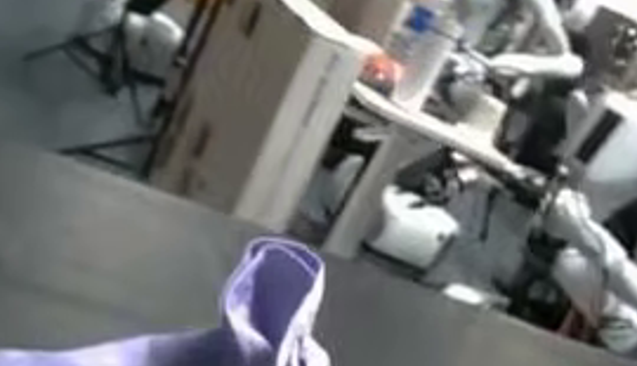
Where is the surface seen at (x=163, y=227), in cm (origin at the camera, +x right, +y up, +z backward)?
(-12.1, -3.5, -59.6)

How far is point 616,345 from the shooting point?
2.32 meters

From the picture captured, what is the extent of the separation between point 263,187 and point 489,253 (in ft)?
9.20

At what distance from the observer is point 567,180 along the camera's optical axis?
76.40 inches

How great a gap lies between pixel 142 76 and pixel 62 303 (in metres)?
3.56

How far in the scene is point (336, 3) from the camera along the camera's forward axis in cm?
287.9

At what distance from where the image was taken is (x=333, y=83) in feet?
4.65

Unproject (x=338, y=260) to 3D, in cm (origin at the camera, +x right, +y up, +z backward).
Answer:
(1.7, -7.2, -70.6)

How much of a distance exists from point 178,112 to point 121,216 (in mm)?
1504

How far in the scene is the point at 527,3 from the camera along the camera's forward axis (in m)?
2.87

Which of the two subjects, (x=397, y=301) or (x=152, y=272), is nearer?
(x=152, y=272)

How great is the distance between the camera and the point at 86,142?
2.84 meters

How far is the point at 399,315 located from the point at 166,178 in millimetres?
1394

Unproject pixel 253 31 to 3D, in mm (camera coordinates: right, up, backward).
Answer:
(-142, 321, -1682)

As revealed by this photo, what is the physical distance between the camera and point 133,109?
342.5 cm

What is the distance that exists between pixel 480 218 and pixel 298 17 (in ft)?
10.54

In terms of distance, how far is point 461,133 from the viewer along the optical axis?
163.9 centimetres

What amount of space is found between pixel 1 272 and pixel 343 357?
0.798 feet

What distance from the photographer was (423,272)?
131.49 inches
